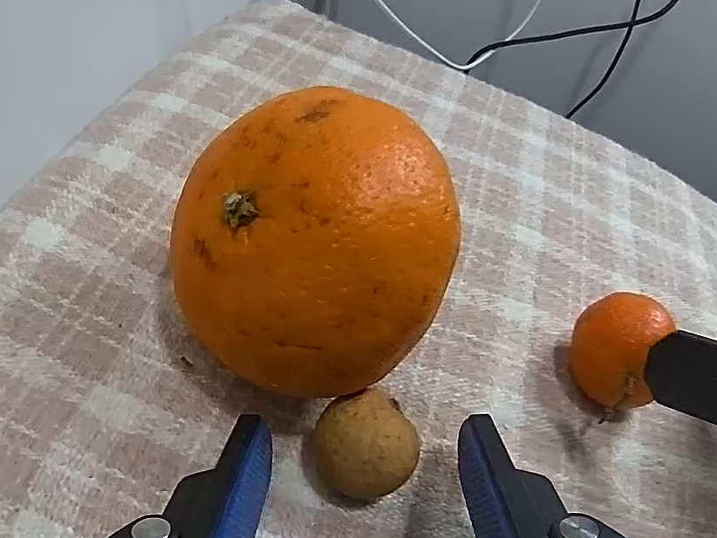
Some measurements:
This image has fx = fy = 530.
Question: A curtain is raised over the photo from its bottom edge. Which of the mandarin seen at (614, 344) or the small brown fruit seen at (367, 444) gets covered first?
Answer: The small brown fruit.

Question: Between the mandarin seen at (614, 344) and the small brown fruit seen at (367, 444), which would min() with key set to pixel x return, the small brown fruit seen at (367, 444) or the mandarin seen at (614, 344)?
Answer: The small brown fruit.

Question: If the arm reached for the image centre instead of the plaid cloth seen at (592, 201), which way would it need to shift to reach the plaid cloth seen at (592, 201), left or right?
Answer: Right.

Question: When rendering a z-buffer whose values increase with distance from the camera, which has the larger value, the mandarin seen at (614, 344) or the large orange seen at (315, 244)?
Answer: The mandarin.

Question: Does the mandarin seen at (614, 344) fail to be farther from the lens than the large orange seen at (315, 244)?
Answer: No.

